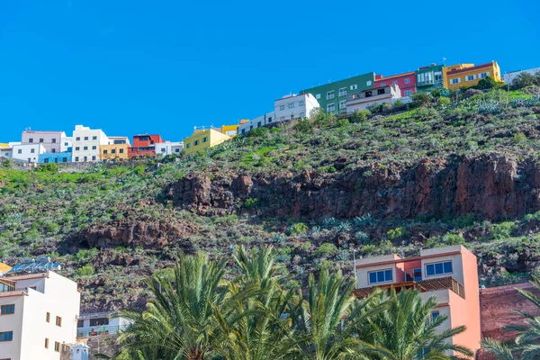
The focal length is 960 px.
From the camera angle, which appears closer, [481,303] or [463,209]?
[481,303]

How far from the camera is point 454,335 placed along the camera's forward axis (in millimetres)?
44875

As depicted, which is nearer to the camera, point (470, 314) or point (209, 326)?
point (209, 326)

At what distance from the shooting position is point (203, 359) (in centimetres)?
4062

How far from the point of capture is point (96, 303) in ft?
234

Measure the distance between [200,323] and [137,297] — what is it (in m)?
32.1

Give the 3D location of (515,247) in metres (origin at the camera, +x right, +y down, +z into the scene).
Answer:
(16.77, 4.65, 65.38)

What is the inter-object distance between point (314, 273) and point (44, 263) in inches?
793

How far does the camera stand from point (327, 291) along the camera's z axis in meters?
39.8

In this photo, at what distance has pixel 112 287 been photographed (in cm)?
7481

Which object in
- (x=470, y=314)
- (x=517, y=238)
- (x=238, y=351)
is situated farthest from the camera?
(x=517, y=238)

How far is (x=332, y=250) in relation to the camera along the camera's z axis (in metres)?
77.9

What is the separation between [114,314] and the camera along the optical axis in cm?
4238

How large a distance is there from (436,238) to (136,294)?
23.5m

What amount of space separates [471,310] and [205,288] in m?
18.1

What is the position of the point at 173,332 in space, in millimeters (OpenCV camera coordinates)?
(-4090, 6448, 40406)

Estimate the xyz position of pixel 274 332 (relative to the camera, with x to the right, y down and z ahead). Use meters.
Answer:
(0.17, 6.48, 40.59)

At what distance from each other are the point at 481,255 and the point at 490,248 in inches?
66.7

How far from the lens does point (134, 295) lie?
72250 mm

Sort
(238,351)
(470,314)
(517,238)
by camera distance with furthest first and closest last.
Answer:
(517,238) → (470,314) → (238,351)

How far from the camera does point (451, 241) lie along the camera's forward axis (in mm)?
72250

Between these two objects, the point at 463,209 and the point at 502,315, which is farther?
the point at 463,209

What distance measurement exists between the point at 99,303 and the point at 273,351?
114 feet
